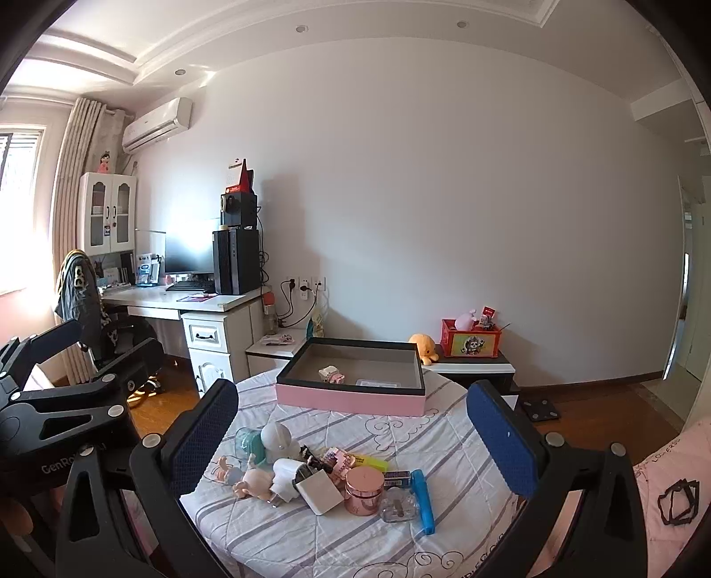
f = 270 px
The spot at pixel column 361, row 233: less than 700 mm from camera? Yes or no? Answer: No
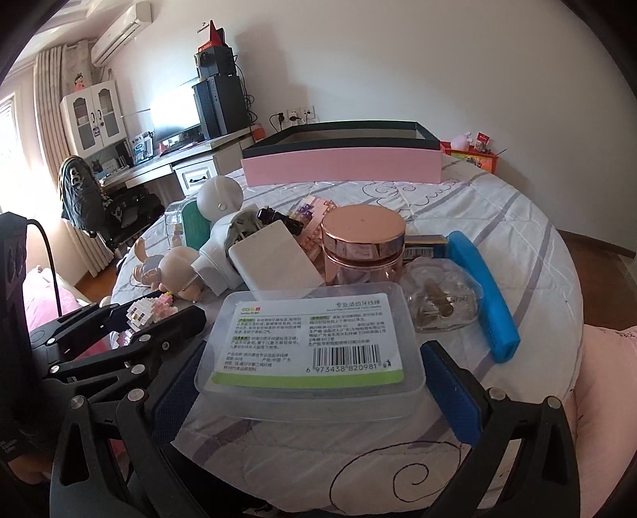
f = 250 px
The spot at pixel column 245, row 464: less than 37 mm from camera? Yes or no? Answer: No
